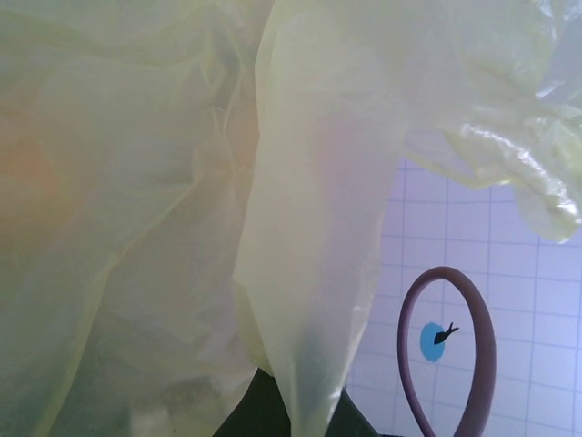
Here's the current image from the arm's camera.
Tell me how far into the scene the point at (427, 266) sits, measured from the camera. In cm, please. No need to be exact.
74 centimeters
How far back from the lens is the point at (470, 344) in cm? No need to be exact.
72 centimeters
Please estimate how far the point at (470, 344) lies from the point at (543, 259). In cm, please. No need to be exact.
22 centimeters
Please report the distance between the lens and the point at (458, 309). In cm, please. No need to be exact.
72 centimeters
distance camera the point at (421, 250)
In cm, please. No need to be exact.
75 centimeters
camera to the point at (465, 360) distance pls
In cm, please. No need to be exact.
72 centimeters
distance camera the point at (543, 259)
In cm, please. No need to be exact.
67 centimeters
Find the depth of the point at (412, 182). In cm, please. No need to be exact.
75 centimeters
